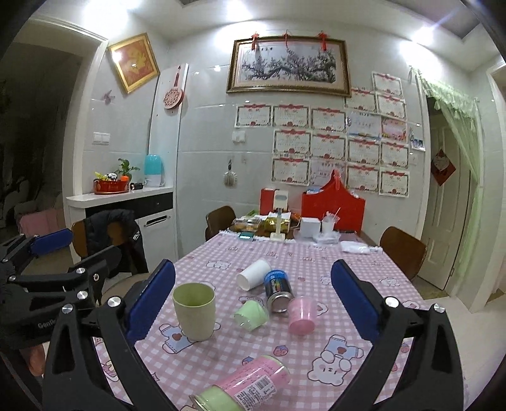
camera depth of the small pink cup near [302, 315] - 33.9 centimetres
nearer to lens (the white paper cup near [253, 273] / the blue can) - The blue can
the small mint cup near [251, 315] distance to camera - 34.5 centimetres
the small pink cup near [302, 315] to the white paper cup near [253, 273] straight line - 19.9 centimetres
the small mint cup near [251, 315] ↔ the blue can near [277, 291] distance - 9.1 centimetres
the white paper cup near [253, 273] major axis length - 10.7 centimetres
